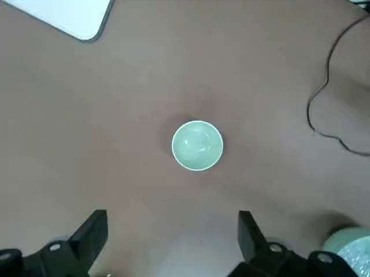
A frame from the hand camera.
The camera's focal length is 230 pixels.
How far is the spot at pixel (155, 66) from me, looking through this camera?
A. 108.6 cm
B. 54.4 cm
B
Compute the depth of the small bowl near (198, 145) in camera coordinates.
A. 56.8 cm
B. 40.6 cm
A
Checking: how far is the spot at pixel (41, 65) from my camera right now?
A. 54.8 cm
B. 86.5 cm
A
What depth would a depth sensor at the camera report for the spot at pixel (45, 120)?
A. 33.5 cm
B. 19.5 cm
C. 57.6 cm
C
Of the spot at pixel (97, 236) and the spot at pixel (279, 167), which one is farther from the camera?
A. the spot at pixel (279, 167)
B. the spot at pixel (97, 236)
A
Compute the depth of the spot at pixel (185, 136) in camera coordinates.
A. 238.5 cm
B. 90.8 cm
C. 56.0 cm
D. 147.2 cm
C
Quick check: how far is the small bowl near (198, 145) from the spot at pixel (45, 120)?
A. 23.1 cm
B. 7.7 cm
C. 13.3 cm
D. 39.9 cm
D
